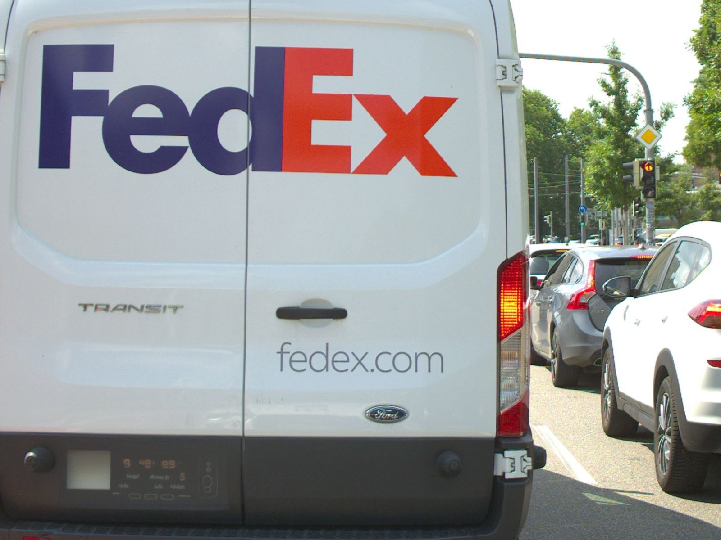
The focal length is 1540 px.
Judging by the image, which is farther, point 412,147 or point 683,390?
point 683,390

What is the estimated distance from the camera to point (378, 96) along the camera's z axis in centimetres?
524

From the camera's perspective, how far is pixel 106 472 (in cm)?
516

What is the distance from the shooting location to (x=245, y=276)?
521 cm

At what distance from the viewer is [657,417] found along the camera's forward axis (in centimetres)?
1024

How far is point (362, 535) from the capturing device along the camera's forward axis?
16.9 ft

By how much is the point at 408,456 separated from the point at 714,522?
13.0 ft

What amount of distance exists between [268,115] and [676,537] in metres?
3.97

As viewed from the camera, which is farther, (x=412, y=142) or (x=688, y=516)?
(x=688, y=516)

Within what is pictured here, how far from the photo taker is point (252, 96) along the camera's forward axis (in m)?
5.22

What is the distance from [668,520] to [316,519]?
13.1ft

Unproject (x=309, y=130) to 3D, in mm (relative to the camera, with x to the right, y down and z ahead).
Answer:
(-170, -467, 5188)

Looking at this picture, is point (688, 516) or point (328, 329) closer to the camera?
point (328, 329)

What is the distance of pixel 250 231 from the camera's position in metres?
5.20

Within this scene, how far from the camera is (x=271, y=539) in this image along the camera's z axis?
16.8ft

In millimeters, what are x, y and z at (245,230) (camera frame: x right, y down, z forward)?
(-387, -134, 5214)

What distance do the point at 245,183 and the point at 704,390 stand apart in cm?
433

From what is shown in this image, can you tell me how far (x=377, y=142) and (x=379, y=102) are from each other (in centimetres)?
14

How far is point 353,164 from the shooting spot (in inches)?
204

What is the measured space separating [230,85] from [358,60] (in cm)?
44

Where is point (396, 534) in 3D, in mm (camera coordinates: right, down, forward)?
(118, 865, 5072)
